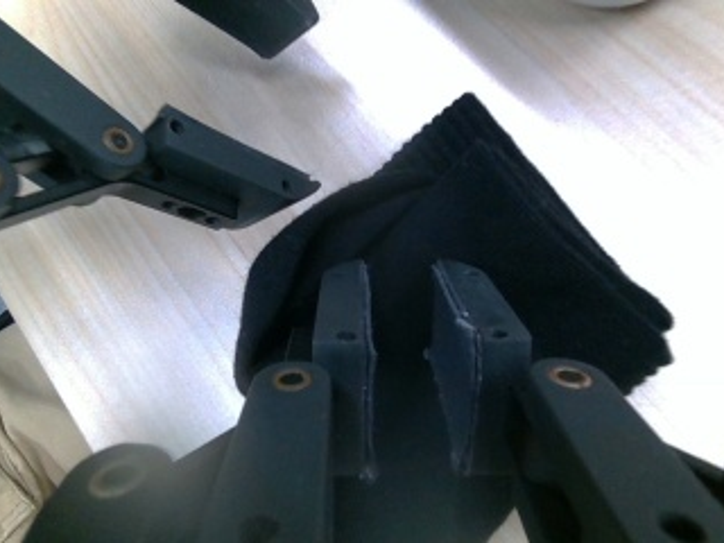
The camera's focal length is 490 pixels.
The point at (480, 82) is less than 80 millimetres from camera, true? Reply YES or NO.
NO
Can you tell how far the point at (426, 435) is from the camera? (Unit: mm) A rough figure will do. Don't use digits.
one hundred two millimetres
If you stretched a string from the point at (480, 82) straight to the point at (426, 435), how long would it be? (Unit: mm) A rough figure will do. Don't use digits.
one hundred one millimetres
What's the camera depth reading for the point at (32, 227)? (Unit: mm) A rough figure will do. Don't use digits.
one hundred eighty-three millimetres
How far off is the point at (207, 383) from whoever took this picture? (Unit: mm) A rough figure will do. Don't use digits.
one hundred sixty millimetres
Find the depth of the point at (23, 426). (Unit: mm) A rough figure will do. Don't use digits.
two hundred seventy millimetres
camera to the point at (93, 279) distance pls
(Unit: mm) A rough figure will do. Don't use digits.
one hundred seventy-four millimetres
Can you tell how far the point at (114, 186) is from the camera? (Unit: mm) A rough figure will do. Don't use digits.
eighty-nine millimetres
